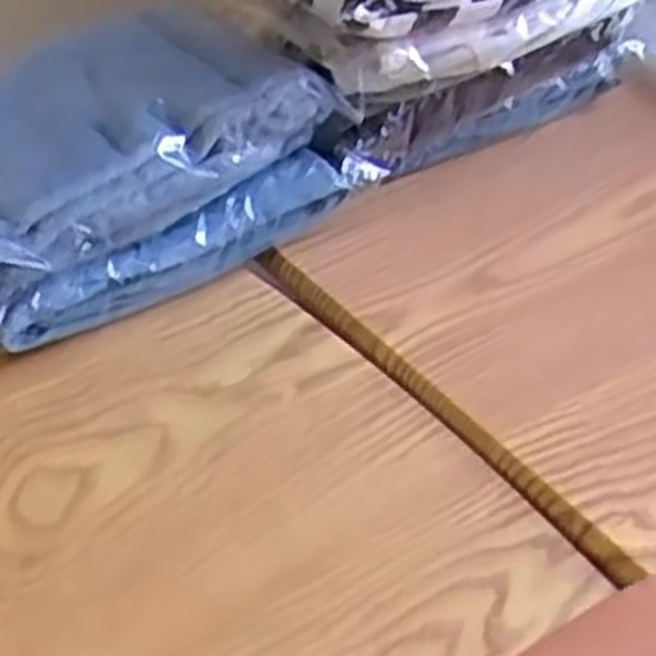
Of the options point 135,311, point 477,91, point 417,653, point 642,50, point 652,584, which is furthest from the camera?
point 642,50

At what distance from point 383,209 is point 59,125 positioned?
219 mm

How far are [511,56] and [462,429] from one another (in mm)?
279

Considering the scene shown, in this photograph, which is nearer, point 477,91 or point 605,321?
point 605,321

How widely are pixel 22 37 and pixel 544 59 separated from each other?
830 mm

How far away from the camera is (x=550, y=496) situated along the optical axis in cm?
56.3

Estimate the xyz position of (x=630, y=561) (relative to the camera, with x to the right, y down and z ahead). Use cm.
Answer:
(14.3, 11.0, 53.5)

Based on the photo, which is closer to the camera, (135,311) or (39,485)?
(39,485)

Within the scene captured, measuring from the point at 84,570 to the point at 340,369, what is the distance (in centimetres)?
18.7

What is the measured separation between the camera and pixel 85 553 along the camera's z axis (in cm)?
53.5

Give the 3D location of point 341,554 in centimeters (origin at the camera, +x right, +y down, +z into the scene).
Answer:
(0.6, 10.9, 54.0)

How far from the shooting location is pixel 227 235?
2.242ft

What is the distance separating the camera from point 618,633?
1.289ft

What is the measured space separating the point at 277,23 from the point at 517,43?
0.533 feet

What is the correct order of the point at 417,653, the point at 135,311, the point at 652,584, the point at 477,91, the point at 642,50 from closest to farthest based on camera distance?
the point at 652,584, the point at 417,653, the point at 135,311, the point at 477,91, the point at 642,50

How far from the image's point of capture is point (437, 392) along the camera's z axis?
619mm

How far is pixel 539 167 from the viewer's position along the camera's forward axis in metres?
0.798

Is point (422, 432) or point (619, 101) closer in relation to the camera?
point (422, 432)

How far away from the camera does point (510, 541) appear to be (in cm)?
54.9

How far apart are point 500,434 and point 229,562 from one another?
159 millimetres

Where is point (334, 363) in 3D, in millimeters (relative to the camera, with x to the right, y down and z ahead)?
(3, 20, 638)

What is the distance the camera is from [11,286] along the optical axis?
608mm

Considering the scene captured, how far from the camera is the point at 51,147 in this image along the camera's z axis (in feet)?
2.069
